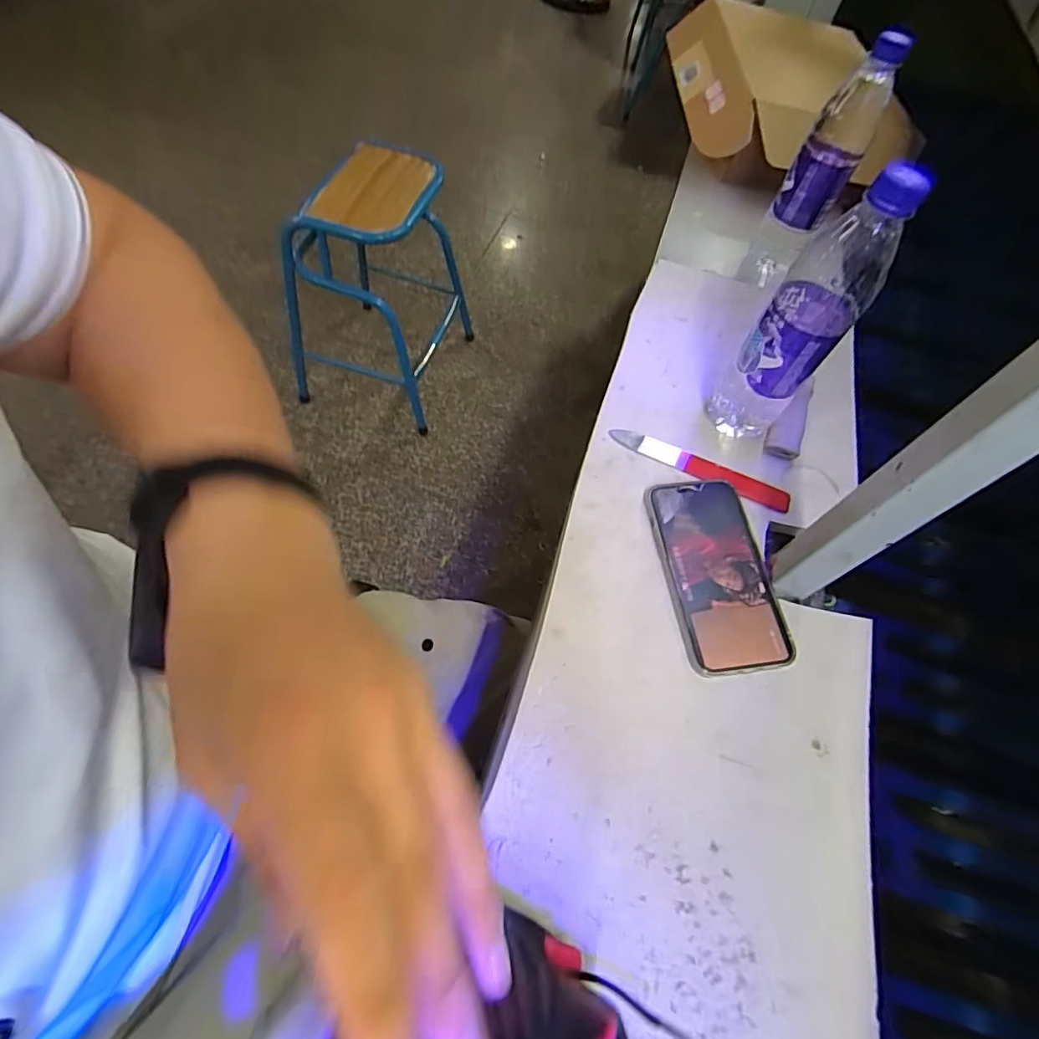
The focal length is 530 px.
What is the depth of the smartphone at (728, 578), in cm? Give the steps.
Edge pixels: (686, 481), (749, 671)
True size across the view ≈ 16.2 cm
Size in the image = √((749 − 686)² + (671 − 481)²) = 200 px
Depth = focal length × true size ÷ size in the image = 530 × 16.2 ÷ 200 = 42.9 cm
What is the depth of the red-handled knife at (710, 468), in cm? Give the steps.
Edge pixels: (609, 430), (790, 506)
True size across the view ≈ 18.0 cm
Size in the image = √((790 − 609)² + (506 − 430)²) = 196 px
Depth = focal length × true size ÷ size in the image = 530 × 18.0 ÷ 196 = 48.7 cm
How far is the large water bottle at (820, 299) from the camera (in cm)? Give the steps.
Edge pixels: (925, 167), (716, 429)
True size across the view ≈ 26.8 cm
Size in the image = √((925 − 716)² + (429 − 167)²) = 335 px
Depth = focal length × true size ÷ size in the image = 530 × 26.8 ÷ 335 = 42.4 cm
